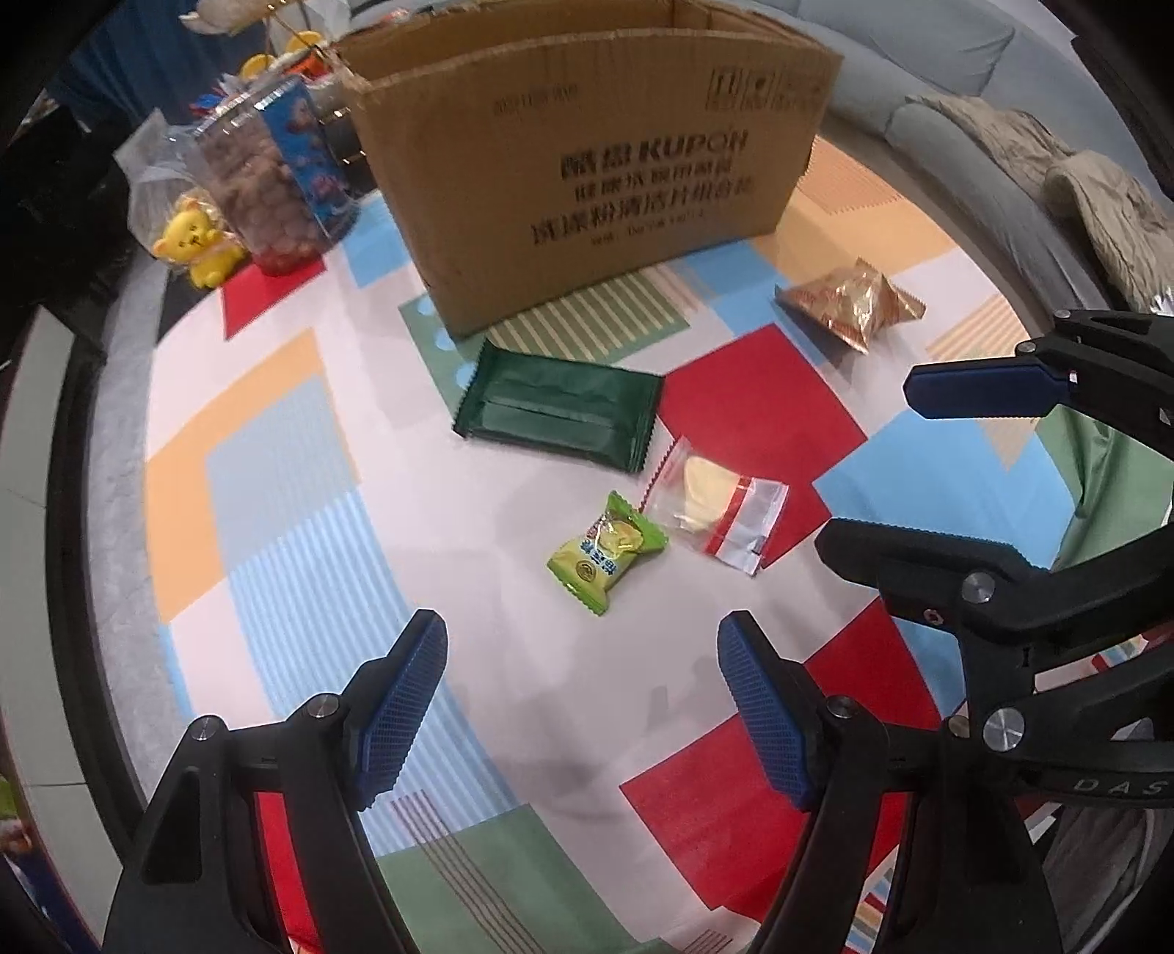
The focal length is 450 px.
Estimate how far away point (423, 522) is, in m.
0.20
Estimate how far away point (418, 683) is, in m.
0.10
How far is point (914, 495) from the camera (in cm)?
19.8
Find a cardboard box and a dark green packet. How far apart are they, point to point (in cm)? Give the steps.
Cardboard box: pixel (548, 147), depth ≈ 13.7 cm
Dark green packet: pixel (593, 412), depth ≈ 20.5 cm
Difference across the image ≈ 9.9 cm
Depth difference = 20.5 − 13.7 = 6.8 cm
Straight-line distance = √(difference across the image² + depth difference²) = √(9.9² + 6.8²) = 12.0 cm
